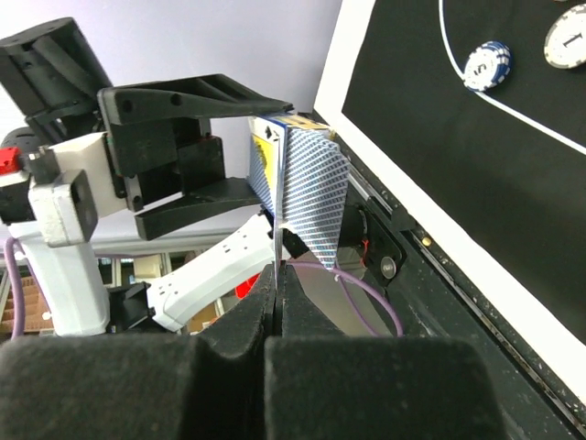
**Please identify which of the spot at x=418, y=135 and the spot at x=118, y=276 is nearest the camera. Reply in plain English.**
Out of the spot at x=418, y=135 and the spot at x=118, y=276, closest to the camera is the spot at x=418, y=135.

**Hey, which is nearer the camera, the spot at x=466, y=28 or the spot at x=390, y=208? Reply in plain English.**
In this photo, of the spot at x=466, y=28 and the spot at x=390, y=208, the one closer to the camera is the spot at x=466, y=28.

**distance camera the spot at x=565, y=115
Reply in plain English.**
The camera is separated from the spot at x=565, y=115 by 28.7 centimetres.

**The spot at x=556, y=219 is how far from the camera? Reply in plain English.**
Relative to the camera, the spot at x=556, y=219 sits at a depth of 29.8 centimetres.

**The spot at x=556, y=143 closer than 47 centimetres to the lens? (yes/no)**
yes

